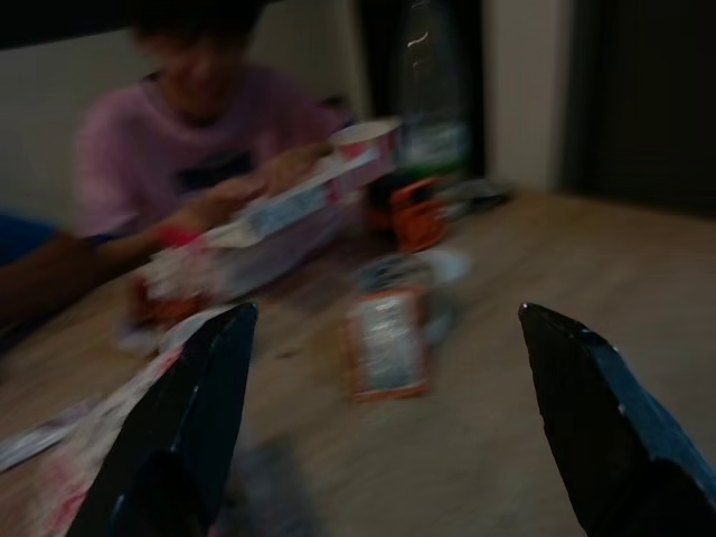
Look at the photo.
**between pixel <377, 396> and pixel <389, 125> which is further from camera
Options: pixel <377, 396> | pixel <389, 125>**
pixel <389, 125>

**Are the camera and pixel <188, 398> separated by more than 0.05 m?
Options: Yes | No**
Yes

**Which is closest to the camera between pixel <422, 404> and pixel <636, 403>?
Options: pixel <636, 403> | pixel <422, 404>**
pixel <636, 403>

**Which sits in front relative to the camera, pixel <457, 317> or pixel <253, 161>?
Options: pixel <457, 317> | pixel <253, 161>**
pixel <457, 317>

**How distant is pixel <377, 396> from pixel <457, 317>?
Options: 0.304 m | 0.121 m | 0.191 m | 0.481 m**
0.121 m

